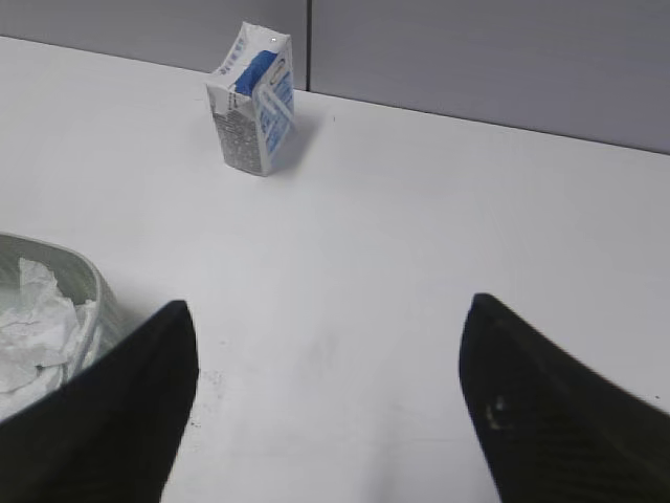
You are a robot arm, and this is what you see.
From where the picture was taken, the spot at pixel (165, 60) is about 47 centimeters away.
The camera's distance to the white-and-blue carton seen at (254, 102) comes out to 35 centimeters.
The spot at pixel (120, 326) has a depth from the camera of 36 centimeters.
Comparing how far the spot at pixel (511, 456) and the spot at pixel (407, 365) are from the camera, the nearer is the spot at pixel (511, 456).
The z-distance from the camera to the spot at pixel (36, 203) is 42 centimeters.
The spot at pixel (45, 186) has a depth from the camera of 42 centimeters.
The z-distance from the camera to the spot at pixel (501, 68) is 41 centimeters.
